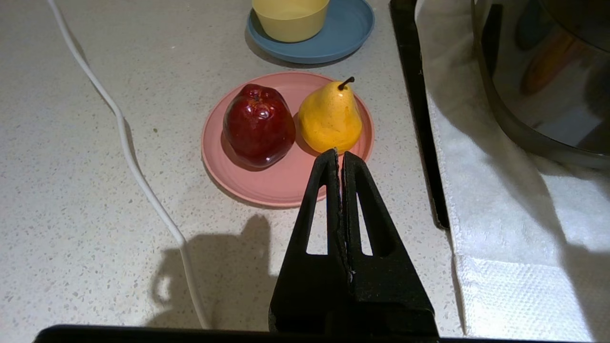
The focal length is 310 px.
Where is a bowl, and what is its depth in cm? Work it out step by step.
Pixel: (280, 23)
Edges: (259, 21), (324, 21)
Size in the image = 324 - 259 = 65 px
Real size ≈ 9.4 cm
Distance = focal length × real size / size in the image = 310 × 9.4 / 65 = 44.8 cm
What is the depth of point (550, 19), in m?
0.24
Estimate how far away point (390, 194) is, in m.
0.33
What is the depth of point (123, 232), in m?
0.32
